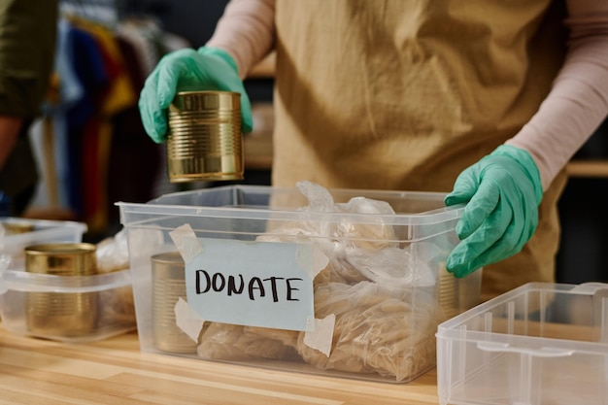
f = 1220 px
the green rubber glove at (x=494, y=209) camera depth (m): 1.43
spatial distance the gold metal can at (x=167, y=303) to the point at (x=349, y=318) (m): 0.23
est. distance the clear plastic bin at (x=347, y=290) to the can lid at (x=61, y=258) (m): 0.41
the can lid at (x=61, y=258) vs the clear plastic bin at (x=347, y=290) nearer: clear plastic bin
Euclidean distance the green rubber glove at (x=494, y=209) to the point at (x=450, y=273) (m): 0.10
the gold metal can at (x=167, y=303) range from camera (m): 1.42
